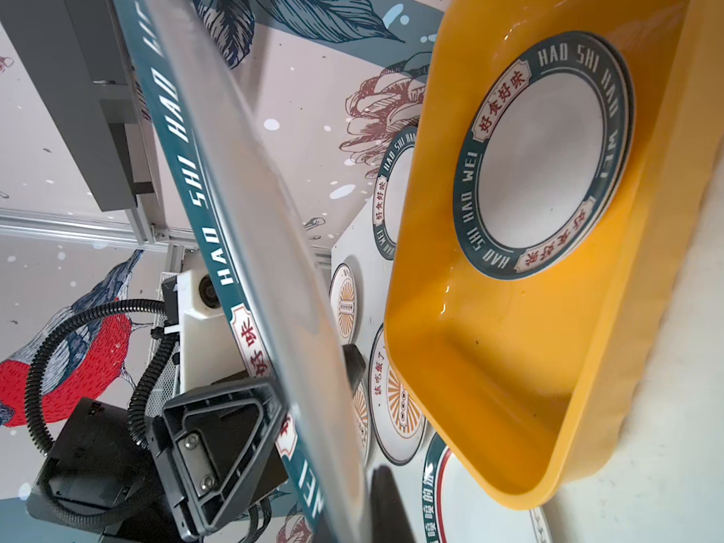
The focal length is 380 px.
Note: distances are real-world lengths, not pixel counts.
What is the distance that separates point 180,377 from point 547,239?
10.46 inches

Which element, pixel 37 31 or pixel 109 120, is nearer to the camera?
pixel 37 31

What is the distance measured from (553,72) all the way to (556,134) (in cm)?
4.5

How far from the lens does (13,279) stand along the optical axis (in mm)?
738

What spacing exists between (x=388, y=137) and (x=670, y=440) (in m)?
0.48

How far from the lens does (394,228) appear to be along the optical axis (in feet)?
1.90

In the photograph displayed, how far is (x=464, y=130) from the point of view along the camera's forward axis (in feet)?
1.27

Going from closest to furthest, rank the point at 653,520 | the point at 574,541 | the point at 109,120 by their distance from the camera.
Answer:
the point at 653,520 < the point at 574,541 < the point at 109,120

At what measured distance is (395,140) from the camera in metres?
0.58

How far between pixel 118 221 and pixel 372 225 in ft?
1.82

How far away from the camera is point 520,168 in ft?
1.06

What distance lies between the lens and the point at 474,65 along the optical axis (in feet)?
1.22

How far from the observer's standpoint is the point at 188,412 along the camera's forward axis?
7.41 inches

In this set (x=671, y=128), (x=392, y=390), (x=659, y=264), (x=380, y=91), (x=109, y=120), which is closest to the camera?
(x=671, y=128)

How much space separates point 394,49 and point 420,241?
8.61 inches

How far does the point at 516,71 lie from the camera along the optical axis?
32.5cm

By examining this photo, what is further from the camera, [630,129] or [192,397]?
[630,129]

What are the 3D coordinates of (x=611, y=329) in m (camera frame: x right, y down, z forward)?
(0.121, 0.026, 0.183)

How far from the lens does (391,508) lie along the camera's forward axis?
78mm

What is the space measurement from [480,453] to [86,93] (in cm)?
38.2

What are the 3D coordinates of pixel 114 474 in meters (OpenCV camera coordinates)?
(-0.159, 0.122, 0.242)

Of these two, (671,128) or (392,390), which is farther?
(392,390)

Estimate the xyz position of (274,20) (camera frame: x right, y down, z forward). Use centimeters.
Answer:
(-9.6, -25.9, 41.2)
